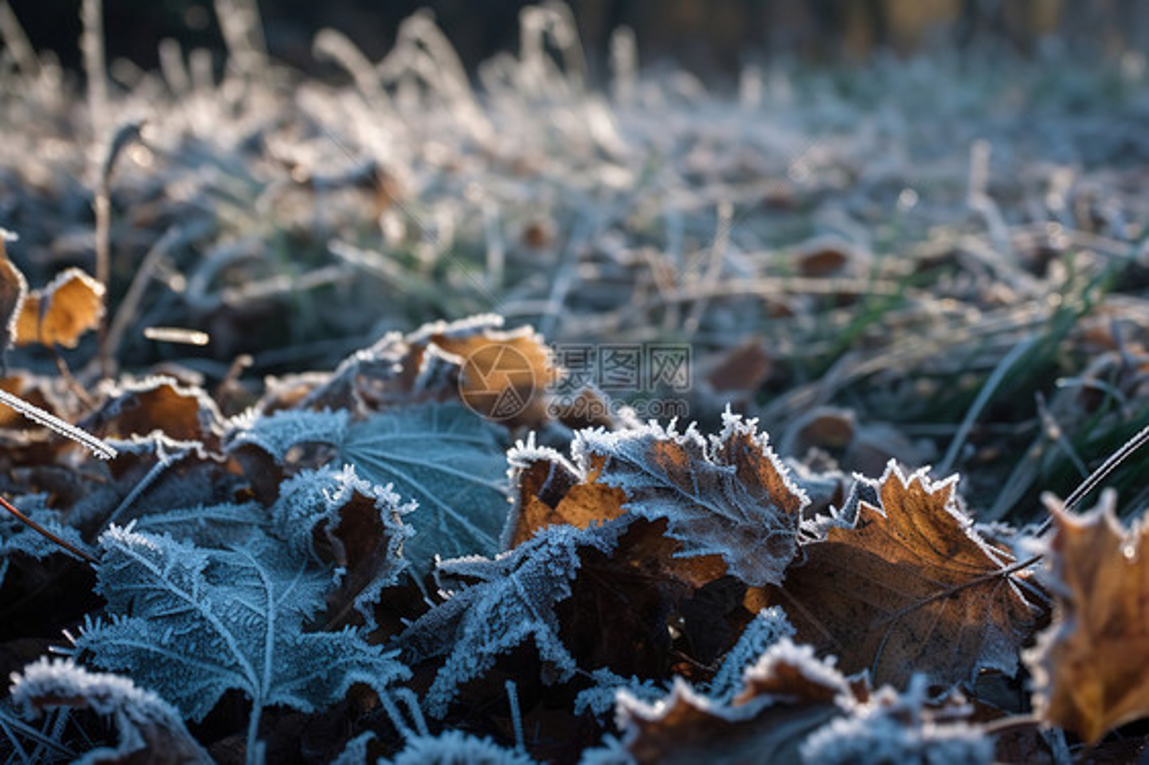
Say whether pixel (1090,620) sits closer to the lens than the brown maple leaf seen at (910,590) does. Yes.
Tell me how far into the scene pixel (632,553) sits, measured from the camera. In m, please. Measured from the camera, pixel (632,553) is 0.337 m away.
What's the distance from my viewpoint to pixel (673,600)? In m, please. The distance from the camera to pixel (673,600) is 0.335 m.
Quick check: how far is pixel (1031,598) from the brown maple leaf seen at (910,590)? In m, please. The distance of pixel (1031,598) from the brown maple leaf seen at (910,590) is about 0.031 m.
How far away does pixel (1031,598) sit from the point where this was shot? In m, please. Looking through the camera, pixel (1031,598) is about 0.326 m away.
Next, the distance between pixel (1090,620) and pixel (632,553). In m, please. A straight line from pixel (1090,620) to pixel (632,553) would be 0.116 m long.
